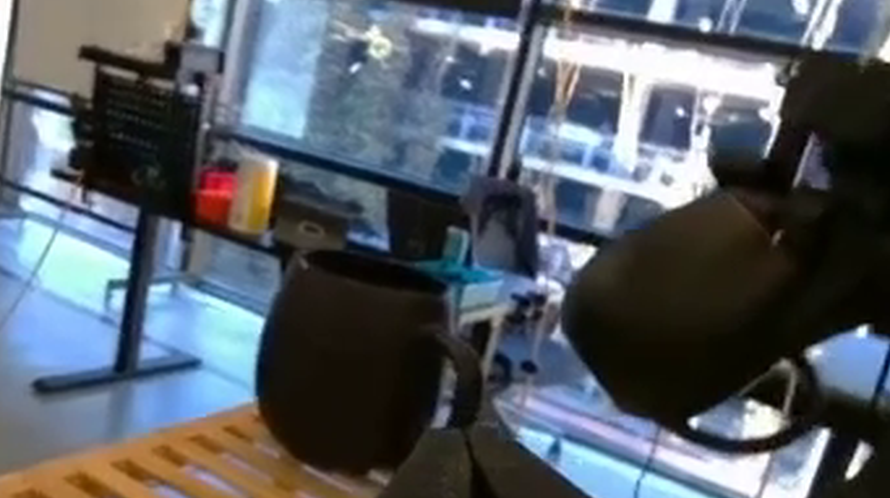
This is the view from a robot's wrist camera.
The black mug @ x=358, y=345 is roughly 11.9 cm across.
The black mug @ x=358, y=345 lies at roughly 43.4 cm from the camera.
Seen from the camera, the handle @ x=463, y=355 lies at a depth of 42.4 cm.
